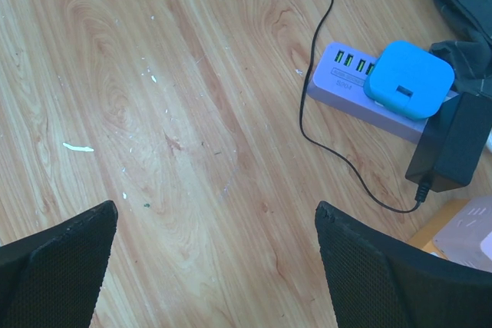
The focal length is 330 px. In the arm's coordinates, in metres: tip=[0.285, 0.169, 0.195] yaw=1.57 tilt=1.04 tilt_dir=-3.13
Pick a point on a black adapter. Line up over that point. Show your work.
Black adapter: at (444, 161)
Where the gripper would land: (224, 216)
Gap right in the image ≈ 0.170 m
Gap up in the image ≈ 0.040 m
Image right, in the arm's axes = (cos(yaw), sin(yaw)) = (cos(1.57), sin(1.57)) = (0.001, 1.000)
Image up, in the arm's axes = (-sin(yaw), cos(yaw)) = (-1.000, 0.001)
Move = gap right · image right + gap up · image up = 0.170 · (0.001, 1.000) + 0.040 · (-1.000, 0.001) = (-0.040, 0.170) m
Goal = tip + move = (0.285, 0.169) + (-0.040, 0.170) = (0.245, 0.339) m
Distance to move = √((-0.040)² + 0.170²) = 0.175 m
Lined up already (within 0.02 m)? 0.175 ≥ 0.02, so no
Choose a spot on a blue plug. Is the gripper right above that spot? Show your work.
Blue plug: at (411, 78)
Where the gripper would land: (224, 216)
Gap right in the image ≈ 0.164 m
Gap up in the image ≈ 0.118 m
Image right, in the arm's axes = (cos(yaw), sin(yaw)) = (cos(1.57), sin(1.57)) = (0.001, 1.000)
Image up, in the arm's axes = (-sin(yaw), cos(yaw)) = (-1.000, 0.001)
Move = gap right · image right + gap up · image up = 0.164 · (0.001, 1.000) + 0.118 · (-1.000, 0.001) = (-0.118, 0.164) m
Goal = tip + move = (0.285, 0.169) + (-0.118, 0.164) = (0.167, 0.333) m
Distance to move = √((-0.118)² + 0.164²) = 0.202 m
Lined up (within 0.02 m)? 0.202 ≥ 0.02, so no
